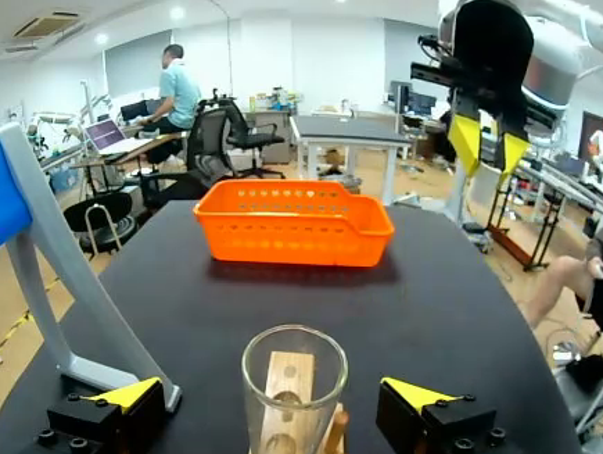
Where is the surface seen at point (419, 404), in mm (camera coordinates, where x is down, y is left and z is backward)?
(51, -38, -72)

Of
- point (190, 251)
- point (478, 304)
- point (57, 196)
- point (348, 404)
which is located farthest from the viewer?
point (57, 196)

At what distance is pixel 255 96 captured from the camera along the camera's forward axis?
148.25 inches

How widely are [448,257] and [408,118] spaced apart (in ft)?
12.456

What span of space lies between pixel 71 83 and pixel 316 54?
4.461 meters

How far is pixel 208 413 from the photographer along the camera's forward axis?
22.2 cm

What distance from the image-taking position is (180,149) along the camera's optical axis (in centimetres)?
243.3

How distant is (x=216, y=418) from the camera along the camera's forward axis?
0.715ft

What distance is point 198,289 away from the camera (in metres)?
0.386

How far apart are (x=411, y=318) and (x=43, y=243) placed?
0.390 meters

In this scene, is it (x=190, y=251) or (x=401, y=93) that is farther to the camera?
(x=401, y=93)

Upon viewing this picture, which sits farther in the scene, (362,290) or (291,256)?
(291,256)

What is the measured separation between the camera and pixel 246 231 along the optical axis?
415 mm

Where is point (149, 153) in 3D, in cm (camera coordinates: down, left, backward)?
(-65.5, 123.2, -216.4)

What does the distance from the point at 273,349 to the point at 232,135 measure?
316.8cm

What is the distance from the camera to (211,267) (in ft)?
1.429

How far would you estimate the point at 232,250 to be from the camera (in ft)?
1.439

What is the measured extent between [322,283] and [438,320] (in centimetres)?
17.0

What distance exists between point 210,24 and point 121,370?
223.13 inches

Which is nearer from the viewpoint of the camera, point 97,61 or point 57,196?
point 57,196

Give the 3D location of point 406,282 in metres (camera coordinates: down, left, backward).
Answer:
(0.078, -0.159, -0.417)

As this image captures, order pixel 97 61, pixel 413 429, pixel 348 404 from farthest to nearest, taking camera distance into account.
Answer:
1. pixel 97 61
2. pixel 348 404
3. pixel 413 429

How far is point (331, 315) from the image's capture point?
350mm
